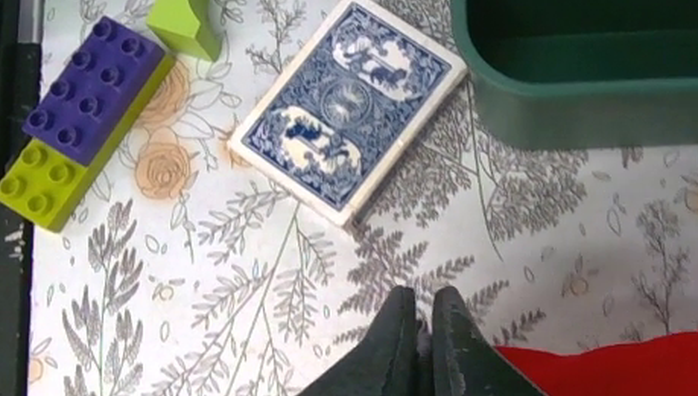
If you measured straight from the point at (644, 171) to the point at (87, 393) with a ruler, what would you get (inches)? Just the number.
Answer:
10.2
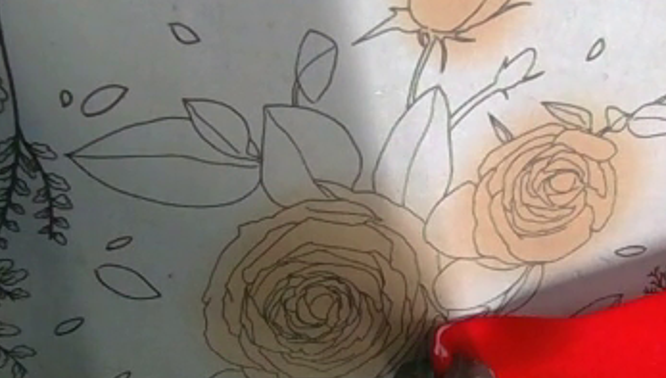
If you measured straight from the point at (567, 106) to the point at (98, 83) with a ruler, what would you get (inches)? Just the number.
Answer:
2.7
